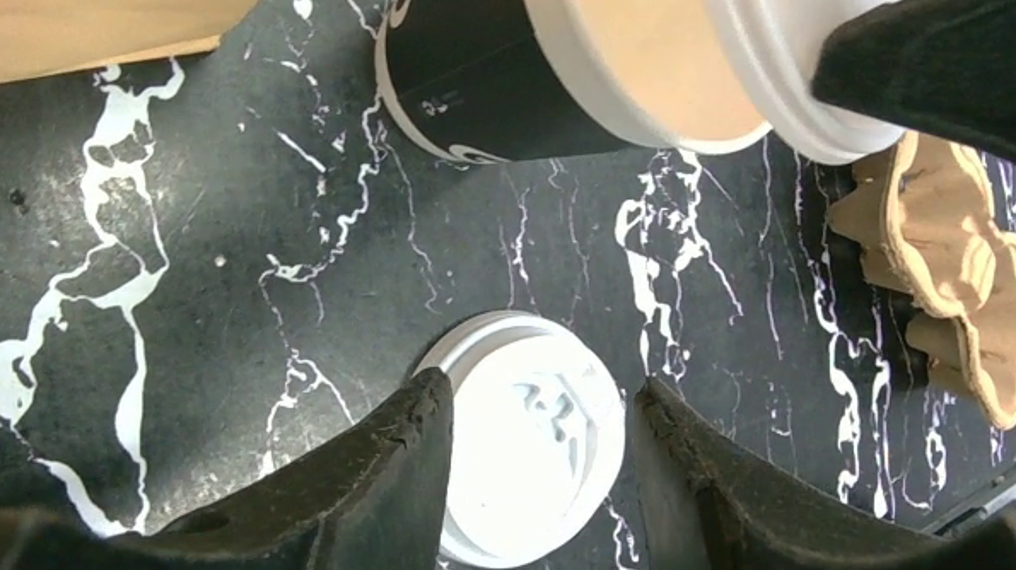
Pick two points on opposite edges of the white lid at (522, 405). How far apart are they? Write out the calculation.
True size ≈ 8.6 cm
Endpoints: (511, 313), (541, 556)
Size in the image = √((541 − 511)² + (556 − 313)²) = 245 px
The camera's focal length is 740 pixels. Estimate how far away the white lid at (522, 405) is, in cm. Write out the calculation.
Distance = focal length × true size ÷ size in the image = 740 × 8.6 ÷ 245 = 26.0 cm
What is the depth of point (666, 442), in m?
0.106
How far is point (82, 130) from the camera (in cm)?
18.7
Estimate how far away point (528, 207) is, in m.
0.276
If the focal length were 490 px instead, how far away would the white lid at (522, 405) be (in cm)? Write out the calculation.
Distance = focal length × true size ÷ size in the image = 490 × 8.6 ÷ 245 = 17.2 cm
